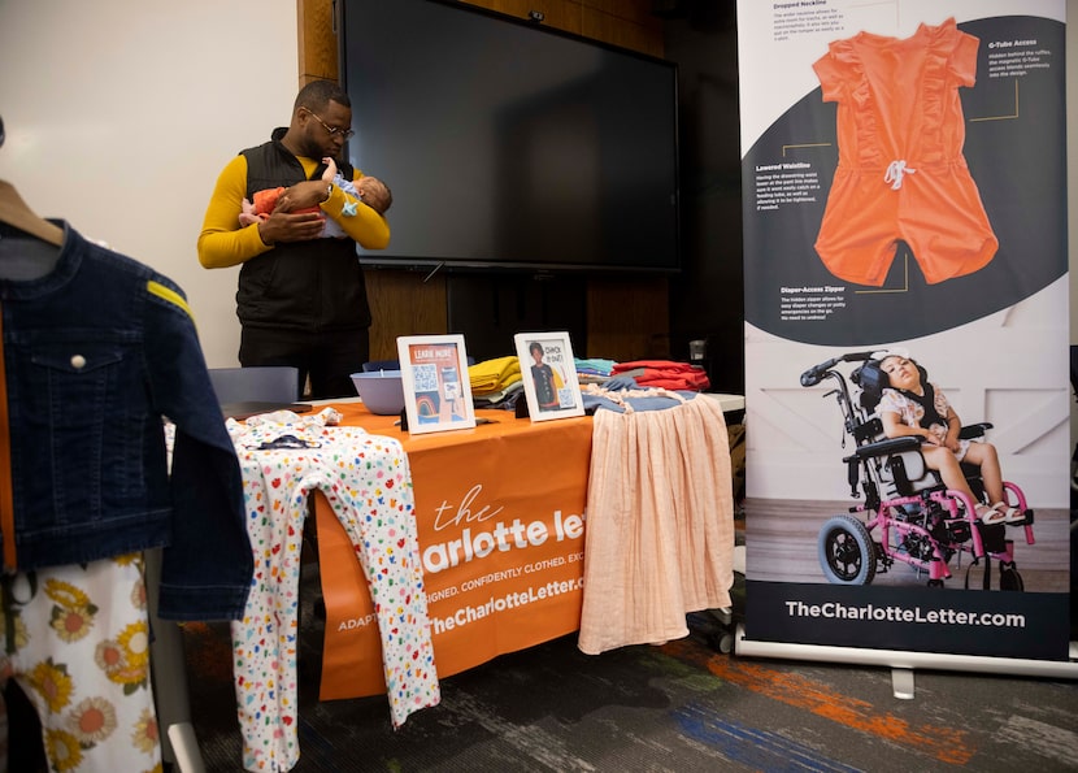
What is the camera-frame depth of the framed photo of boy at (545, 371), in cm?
173.6
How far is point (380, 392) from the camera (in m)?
1.712
